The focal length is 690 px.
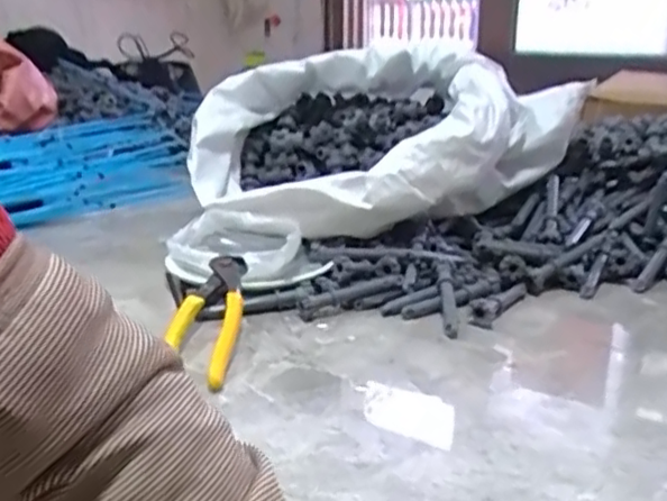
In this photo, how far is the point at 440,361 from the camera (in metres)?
0.48

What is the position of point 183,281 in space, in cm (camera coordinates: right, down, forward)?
(-13.5, 2.8, 62.0)

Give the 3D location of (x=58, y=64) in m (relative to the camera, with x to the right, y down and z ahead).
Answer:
(-0.605, -0.410, 1.520)

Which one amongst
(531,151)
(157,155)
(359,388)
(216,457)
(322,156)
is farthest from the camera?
(157,155)

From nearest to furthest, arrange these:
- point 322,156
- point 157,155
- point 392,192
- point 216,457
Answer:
point 216,457
point 392,192
point 322,156
point 157,155

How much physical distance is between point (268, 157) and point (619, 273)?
41.3 cm

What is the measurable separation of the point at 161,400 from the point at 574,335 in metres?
0.37

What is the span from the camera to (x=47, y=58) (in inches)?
60.13

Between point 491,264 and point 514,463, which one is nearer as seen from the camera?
point 514,463

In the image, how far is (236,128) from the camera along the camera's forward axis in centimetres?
78.0

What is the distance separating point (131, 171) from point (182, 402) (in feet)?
3.13

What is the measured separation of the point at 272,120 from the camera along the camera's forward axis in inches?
33.09

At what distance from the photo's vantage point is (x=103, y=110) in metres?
1.38

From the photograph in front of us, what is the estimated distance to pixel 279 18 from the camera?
2.76m

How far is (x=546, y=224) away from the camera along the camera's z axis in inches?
27.20

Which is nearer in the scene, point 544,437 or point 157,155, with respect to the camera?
point 544,437

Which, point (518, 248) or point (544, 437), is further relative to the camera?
point (518, 248)

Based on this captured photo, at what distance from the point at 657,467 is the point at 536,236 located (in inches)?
13.57

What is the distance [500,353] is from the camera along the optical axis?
50.5 centimetres

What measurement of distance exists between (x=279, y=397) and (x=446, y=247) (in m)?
0.26

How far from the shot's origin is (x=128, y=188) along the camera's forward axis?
1.17 metres

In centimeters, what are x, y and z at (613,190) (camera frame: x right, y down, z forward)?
(31.2, -6.7, 76.8)

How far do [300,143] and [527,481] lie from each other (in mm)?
551
